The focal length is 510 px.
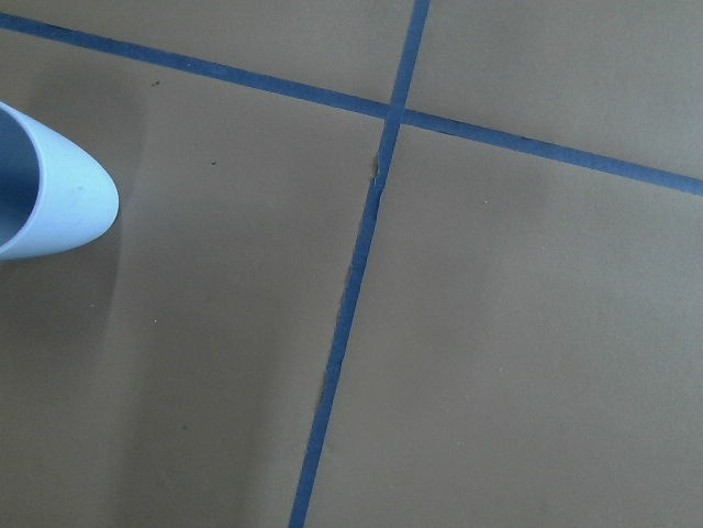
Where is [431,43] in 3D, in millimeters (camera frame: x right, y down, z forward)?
(52, -145, 338)

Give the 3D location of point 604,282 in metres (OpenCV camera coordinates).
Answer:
(0.169, 0.013, 0.341)

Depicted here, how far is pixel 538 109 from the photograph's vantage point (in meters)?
0.339

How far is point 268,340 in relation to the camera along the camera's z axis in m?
0.339

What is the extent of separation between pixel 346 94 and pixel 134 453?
0.278 m

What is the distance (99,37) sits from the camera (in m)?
0.335

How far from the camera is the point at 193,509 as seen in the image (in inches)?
13.37

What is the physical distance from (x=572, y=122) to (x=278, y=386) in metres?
0.264

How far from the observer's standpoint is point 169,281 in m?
0.338

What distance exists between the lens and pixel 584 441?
1.122ft

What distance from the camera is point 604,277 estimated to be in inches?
13.42

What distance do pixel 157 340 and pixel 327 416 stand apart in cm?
12.4

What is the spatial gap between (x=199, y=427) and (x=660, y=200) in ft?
1.129

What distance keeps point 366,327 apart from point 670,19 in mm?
291

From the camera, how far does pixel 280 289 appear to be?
0.339 m

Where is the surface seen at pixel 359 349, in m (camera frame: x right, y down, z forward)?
(0.005, 0.058, 0.340)

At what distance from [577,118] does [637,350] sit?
0.161 meters

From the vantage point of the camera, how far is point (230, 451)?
339 mm
